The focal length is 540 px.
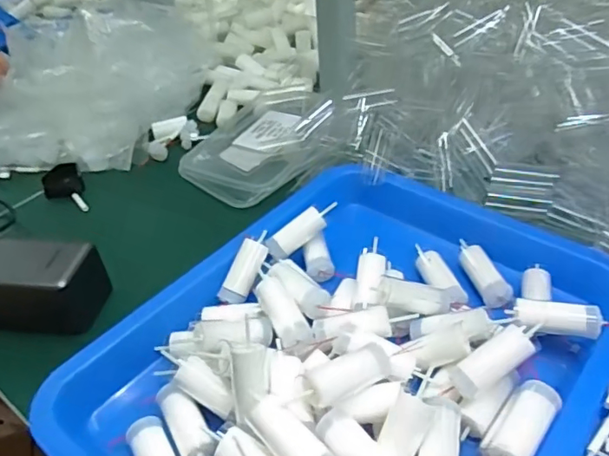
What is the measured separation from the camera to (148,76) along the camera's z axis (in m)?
0.564

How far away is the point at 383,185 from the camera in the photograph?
18.38 inches

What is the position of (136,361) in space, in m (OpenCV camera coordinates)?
(-0.112, 0.089, 0.362)

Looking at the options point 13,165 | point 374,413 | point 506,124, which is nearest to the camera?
point 374,413

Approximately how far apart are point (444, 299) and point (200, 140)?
13.36 inches

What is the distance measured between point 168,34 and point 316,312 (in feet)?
1.305

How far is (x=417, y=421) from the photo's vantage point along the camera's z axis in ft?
0.911

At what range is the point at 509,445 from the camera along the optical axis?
27.3cm

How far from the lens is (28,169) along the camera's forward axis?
1.960 ft

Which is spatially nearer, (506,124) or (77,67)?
(506,124)

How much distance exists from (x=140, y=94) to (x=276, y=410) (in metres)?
0.413

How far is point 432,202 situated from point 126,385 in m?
0.274

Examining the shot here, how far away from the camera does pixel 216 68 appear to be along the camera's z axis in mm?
734

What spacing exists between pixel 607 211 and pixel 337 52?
31.4cm

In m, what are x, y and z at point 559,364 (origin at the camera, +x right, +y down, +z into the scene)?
(0.164, 0.088, 0.348)

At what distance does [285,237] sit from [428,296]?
117 mm

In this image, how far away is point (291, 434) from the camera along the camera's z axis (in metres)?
0.265

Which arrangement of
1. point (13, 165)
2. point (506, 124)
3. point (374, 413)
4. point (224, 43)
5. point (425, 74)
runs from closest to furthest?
point (374, 413), point (506, 124), point (425, 74), point (13, 165), point (224, 43)

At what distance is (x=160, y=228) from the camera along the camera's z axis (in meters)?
0.476

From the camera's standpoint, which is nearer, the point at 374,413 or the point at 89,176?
the point at 374,413

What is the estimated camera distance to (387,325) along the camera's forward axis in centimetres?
34.3

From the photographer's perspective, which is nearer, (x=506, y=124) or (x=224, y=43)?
(x=506, y=124)

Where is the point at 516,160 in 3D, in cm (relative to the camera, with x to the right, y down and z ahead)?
(17.8, -5.6, 45.3)
